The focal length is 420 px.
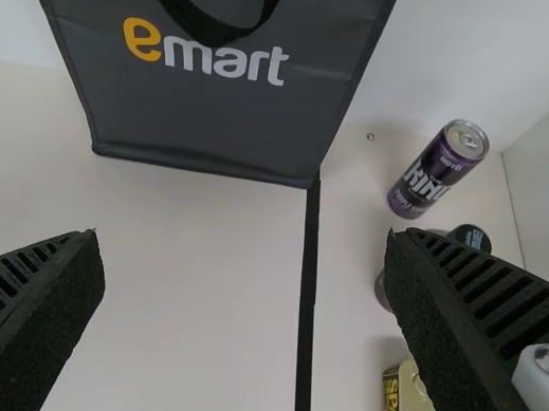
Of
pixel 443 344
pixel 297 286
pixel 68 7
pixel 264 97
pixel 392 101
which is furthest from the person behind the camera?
pixel 392 101

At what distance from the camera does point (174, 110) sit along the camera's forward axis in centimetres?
45.8

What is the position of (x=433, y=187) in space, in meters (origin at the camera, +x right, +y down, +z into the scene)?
(0.194, -0.022, 0.507)

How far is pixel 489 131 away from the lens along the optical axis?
0.64 m

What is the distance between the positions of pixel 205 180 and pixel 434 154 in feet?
0.94

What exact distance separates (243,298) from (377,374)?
178 mm

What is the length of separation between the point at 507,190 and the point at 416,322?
64.3 centimetres

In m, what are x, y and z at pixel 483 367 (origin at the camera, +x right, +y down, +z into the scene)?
(0.034, 0.026, 0.066)

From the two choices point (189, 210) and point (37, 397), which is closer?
point (37, 397)

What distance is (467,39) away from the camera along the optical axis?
507mm

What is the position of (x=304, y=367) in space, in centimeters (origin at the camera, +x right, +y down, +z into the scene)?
(3.3, 18.3, 46.4)

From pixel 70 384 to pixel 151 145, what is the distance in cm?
28.5

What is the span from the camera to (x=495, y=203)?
2.055 feet

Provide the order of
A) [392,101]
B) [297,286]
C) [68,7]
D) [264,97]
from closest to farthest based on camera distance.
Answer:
1. [68,7]
2. [264,97]
3. [297,286]
4. [392,101]

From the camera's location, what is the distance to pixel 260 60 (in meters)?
0.38

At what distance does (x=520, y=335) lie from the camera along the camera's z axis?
7.1 cm

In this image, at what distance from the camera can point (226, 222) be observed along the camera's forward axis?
0.53 metres

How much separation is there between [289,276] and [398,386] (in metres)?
0.17

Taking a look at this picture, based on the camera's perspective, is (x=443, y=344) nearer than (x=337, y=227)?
Yes

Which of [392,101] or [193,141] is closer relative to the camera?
[193,141]

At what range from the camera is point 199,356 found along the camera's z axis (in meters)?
0.45

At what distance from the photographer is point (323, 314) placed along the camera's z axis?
0.50 m

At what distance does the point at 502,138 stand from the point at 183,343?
22.20 inches
